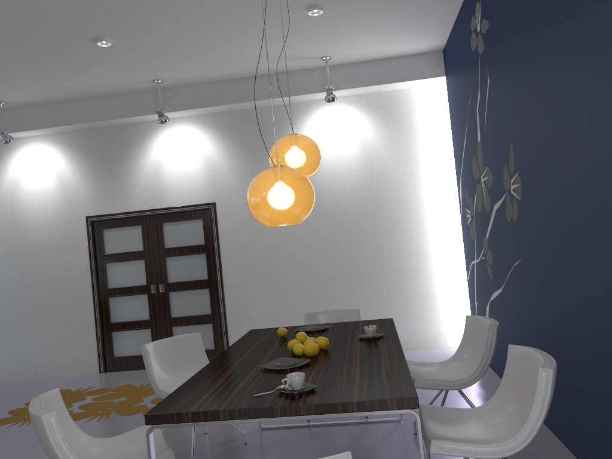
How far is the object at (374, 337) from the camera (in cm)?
339.4
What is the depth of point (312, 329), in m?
3.905
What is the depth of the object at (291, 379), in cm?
232.3
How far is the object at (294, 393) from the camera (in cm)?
233.1
